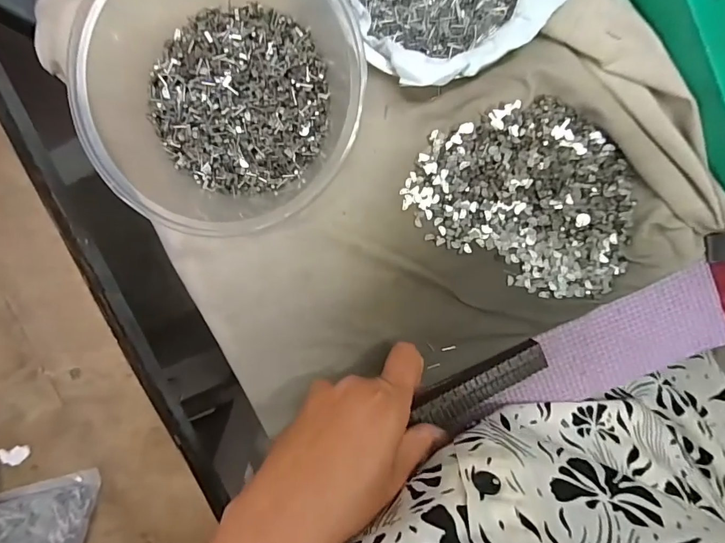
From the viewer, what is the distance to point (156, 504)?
277 mm

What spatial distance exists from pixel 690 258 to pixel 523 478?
0.175 m

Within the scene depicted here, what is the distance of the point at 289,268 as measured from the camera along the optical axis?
278 mm

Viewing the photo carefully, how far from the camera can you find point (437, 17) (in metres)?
0.251

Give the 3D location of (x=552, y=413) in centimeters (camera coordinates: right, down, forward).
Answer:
(12.0, 9.0, 29.2)

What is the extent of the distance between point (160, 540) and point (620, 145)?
0.384m

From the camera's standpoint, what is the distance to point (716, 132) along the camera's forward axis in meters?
0.241

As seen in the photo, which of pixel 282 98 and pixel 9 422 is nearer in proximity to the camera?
pixel 282 98

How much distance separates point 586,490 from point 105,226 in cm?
34.3

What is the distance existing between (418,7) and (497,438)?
0.252 m

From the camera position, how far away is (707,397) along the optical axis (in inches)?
16.34

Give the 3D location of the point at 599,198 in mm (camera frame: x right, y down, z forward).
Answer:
(141, -45, 268)

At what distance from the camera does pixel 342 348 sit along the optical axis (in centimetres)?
28.7

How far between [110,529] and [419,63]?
347mm

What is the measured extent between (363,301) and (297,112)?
125 mm

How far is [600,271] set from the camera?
11.11 inches

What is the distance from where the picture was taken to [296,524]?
196 mm

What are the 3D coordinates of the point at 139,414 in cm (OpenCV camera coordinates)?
(-14.2, 9.0, 26.3)

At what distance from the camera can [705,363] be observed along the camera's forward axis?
41.9 cm

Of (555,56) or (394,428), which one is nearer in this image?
(394,428)
